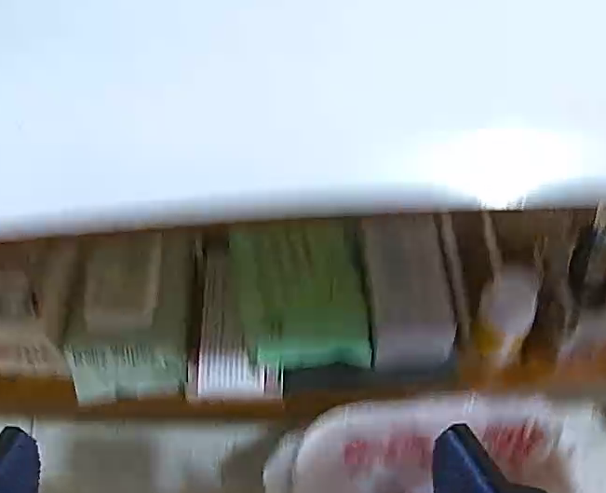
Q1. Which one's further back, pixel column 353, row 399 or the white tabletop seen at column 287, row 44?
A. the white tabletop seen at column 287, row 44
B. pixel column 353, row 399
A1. B.

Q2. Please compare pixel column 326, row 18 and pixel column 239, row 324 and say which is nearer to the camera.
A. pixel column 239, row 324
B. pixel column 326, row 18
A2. B.

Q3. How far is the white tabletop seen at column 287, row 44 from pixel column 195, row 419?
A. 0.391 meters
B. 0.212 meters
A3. A.

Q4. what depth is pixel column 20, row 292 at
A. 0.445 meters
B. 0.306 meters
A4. A.

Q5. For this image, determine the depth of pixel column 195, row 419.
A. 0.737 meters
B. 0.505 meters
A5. B.

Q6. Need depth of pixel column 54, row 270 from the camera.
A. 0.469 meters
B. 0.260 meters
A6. A.

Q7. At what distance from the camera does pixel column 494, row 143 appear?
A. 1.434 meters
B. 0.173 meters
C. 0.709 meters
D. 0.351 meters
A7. B.

